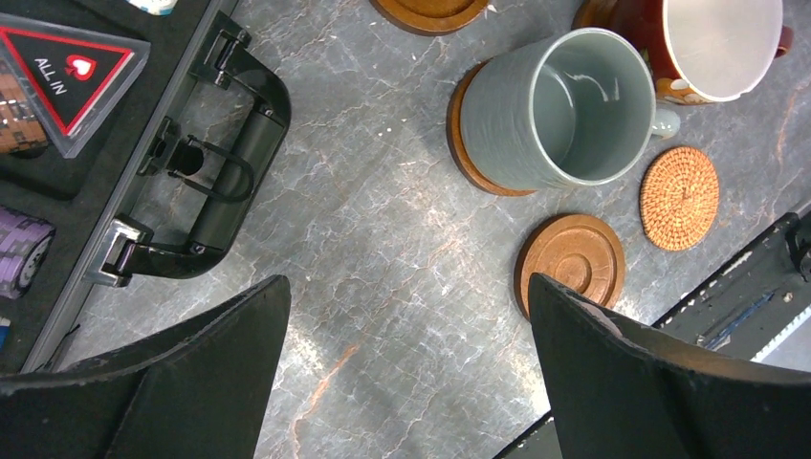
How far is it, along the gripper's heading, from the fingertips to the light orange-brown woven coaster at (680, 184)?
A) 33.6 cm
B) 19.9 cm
B

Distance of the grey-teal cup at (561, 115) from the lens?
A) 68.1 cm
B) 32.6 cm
B

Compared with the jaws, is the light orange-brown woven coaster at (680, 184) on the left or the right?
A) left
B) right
B

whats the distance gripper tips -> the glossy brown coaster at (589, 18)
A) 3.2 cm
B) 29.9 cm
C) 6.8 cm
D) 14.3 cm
B

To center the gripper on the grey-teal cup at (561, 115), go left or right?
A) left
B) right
B

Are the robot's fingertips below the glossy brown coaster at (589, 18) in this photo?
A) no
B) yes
B

